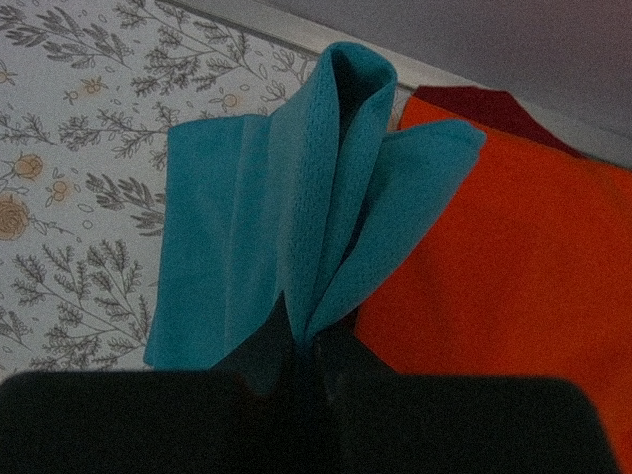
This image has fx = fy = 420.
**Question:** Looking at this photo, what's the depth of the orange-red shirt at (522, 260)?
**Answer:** 9.5 inches

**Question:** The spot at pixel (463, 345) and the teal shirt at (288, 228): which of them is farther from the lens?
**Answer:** the spot at pixel (463, 345)

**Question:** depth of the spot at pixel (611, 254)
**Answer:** 9.8 inches

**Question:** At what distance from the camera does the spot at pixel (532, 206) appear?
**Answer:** 9.7 inches

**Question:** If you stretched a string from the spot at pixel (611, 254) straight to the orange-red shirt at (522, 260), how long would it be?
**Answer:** 2.2 inches

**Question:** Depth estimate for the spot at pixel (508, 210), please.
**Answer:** 9.7 inches

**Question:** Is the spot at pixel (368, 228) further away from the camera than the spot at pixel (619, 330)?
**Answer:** no

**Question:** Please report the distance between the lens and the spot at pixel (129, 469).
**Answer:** 1.1 inches

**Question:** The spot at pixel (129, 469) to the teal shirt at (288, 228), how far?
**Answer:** 3.0 inches

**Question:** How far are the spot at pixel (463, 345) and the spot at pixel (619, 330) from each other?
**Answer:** 3.7 inches

